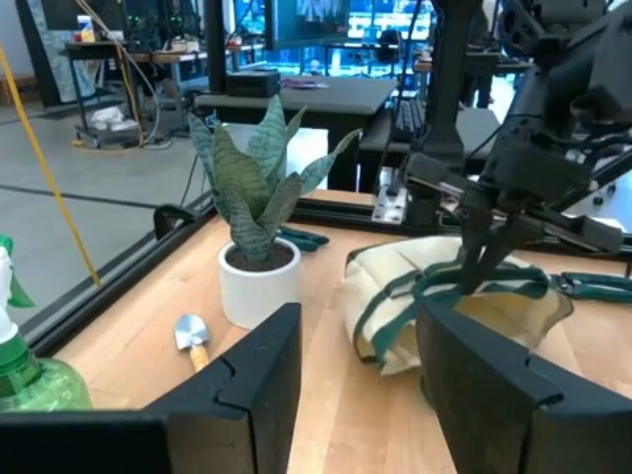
distance camera the point at (387, 294)
approx. 39 cm
Which is at less depth: the point at (33, 219) or the point at (70, 40)?
the point at (33, 219)
Guess how far the point at (171, 79) is from the lens.
approx. 448 cm
